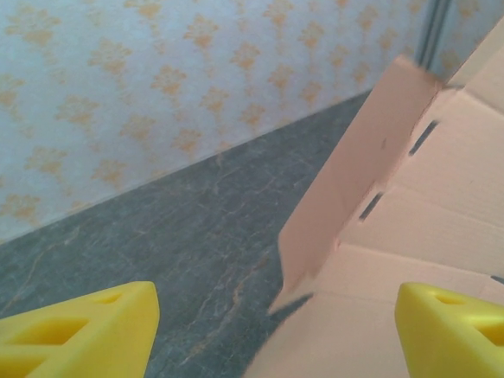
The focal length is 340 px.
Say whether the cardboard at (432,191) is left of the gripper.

no

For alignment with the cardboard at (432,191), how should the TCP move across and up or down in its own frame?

right 87 millimetres, then down 20 millimetres

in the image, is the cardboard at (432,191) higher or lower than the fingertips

higher

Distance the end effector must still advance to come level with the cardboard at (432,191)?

97 millimetres

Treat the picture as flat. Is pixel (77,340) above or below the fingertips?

below

